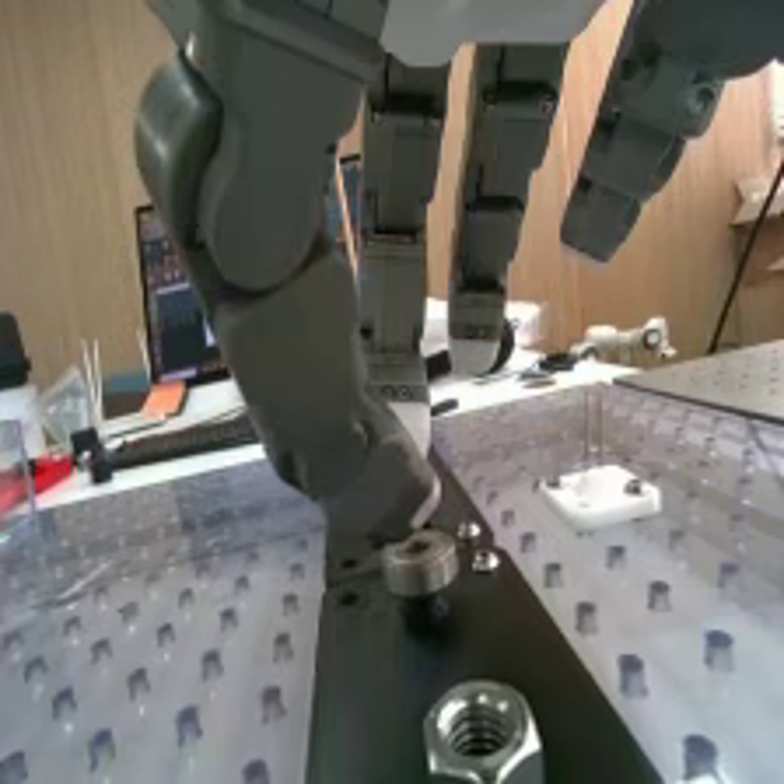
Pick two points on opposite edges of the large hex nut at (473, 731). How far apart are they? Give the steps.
True span ≈ 1.9 cm
Edge pixels: (425, 731), (537, 731)
Apparent span = 537 - 425 = 112 px
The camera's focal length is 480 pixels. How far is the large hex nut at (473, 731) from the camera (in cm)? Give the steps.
Distance from the camera = focal length · true span / apparent span = 480 · 1.9 / 112 = 8.1 cm
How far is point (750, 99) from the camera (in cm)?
277.7
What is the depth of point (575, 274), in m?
2.677
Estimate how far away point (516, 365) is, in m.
1.040
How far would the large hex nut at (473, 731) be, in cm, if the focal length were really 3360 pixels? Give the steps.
Distance from the camera = focal length · true span / apparent span = 3360 · 1.9 / 112 = 57.0 cm
